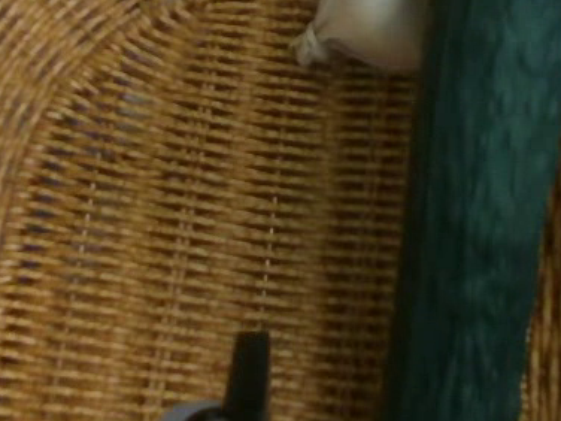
(1) What distance is the surface at (90, 191) from the camera at?
Solution: 31.7 cm
(2) what is distance of the surface at (545, 412) to the camera
Solution: 26.9 cm
(3) The surface at (230, 181) is how far from the camera?
Solution: 31.1 cm
(4) How far from the surface at (411, 238) is the surface at (494, 24)?
Solution: 5.7 cm
(5) Say the depth of the surface at (206, 254).
Solution: 30.4 cm
